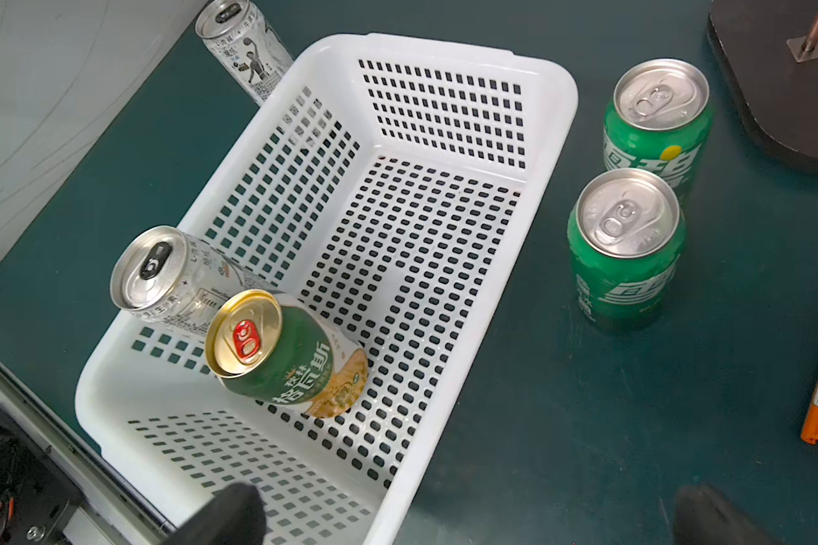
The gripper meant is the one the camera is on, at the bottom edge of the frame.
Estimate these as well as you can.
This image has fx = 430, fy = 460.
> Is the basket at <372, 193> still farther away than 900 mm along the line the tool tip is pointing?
no
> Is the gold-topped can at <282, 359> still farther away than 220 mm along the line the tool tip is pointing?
no
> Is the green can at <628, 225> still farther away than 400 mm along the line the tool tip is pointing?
no
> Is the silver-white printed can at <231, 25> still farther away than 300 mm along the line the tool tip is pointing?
yes
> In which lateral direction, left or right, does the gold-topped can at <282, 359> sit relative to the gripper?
That's left.
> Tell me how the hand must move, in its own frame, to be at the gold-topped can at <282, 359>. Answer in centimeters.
Shift 10.9 cm left, 7.8 cm down and 15.1 cm forward.
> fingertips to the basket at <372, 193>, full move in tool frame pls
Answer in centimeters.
The TCP reaches the basket at <372, 193> after a tool-frame translation of 9.2 cm left, 4.9 cm down and 37.3 cm forward.
